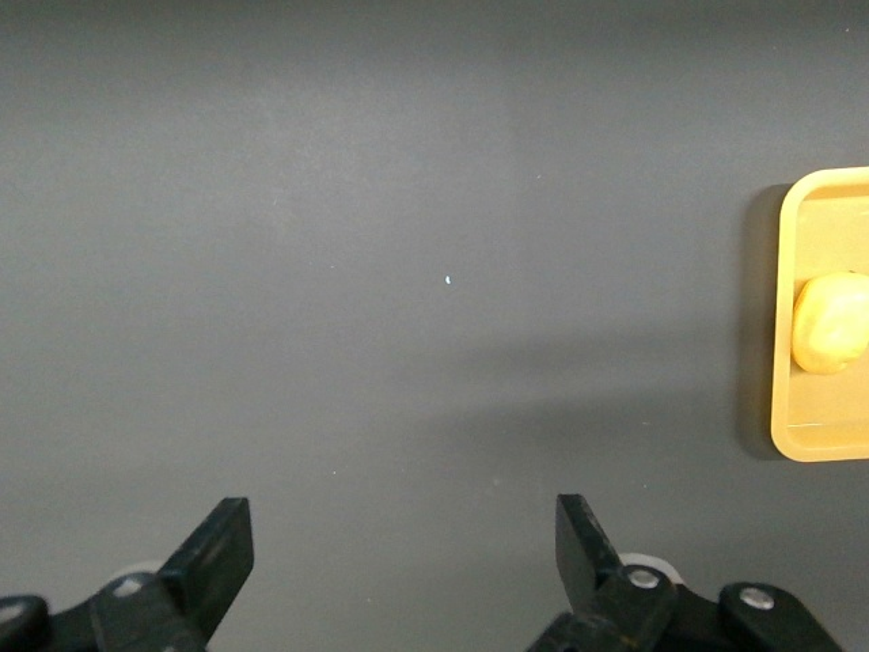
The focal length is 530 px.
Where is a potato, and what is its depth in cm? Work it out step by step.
Location: (833, 321)
Edge pixels: (830, 273), (830, 372)
Size in the image = 372 − 273 = 99 px
Real size ≈ 8.6 cm
Depth = focal length × real size ÷ size in the image = 530 × 8.6 ÷ 99 = 46.0 cm
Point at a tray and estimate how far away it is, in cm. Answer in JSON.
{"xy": [789, 408], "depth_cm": 50.0}
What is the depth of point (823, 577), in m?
0.538
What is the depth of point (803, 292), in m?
0.462
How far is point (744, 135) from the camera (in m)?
0.460
